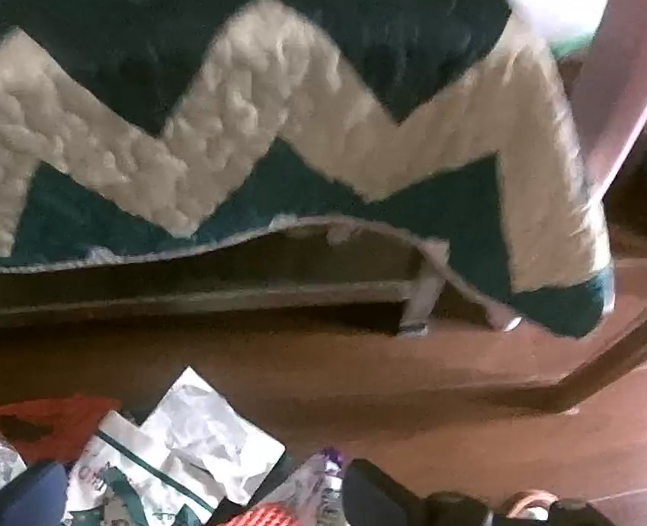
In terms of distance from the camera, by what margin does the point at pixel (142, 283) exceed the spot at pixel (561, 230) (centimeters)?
15.2 cm
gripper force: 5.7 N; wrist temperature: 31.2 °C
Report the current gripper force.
The gripper force is 5.7 N.
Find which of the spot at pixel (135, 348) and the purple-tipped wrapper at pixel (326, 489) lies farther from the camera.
The spot at pixel (135, 348)
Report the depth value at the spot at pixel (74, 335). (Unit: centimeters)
59.8 cm
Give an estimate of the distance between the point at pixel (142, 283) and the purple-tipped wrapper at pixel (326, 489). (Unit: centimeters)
25.2 cm
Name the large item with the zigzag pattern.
A quilted cover
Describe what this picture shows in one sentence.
A green and beige zigzag-patterned quilted cover hangs over a piece of furniture above a brown floor, with crumpled packets and wrappers at the lower left.
